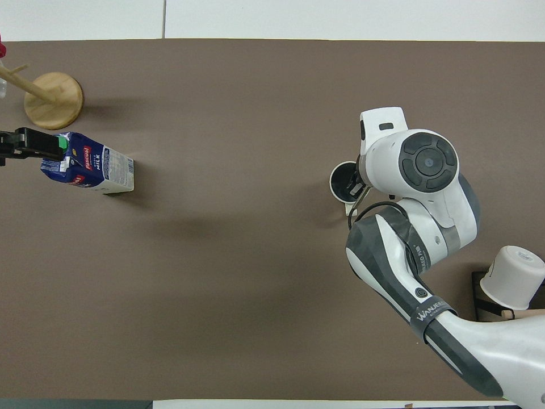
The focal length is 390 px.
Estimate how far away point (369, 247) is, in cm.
47.6
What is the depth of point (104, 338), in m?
0.814
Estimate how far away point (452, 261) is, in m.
0.843
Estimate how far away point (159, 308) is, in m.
0.828
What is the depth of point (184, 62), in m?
0.890
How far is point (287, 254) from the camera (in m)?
0.844
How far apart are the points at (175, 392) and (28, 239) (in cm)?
46.1
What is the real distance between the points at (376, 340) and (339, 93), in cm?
55.0
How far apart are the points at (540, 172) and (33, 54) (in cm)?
119.2
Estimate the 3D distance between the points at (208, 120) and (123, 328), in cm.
48.0
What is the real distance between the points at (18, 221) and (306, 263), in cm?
63.6
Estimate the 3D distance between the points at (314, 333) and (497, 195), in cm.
49.7
